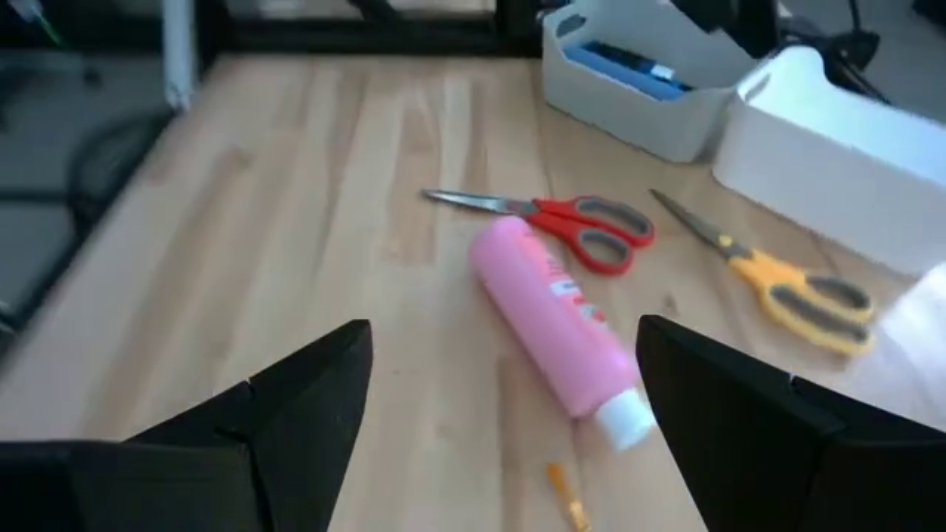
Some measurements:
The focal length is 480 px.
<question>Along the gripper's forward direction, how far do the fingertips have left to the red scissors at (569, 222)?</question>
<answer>About 28.0 cm along the axis.</answer>
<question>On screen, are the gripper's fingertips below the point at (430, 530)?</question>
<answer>No.</answer>
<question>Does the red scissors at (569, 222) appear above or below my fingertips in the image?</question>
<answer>In the image, the red scissors at (569, 222) is above the fingertips.</answer>
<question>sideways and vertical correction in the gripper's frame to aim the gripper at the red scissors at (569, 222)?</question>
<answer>The gripper should go 6.9 cm right and 4.9 cm down.</answer>
